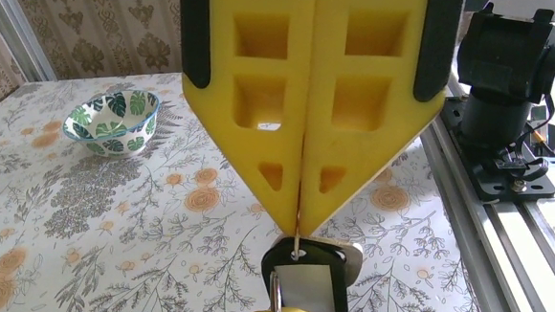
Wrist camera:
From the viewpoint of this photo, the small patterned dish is 51 centimetres away.
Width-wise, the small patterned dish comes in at 12 centimetres.
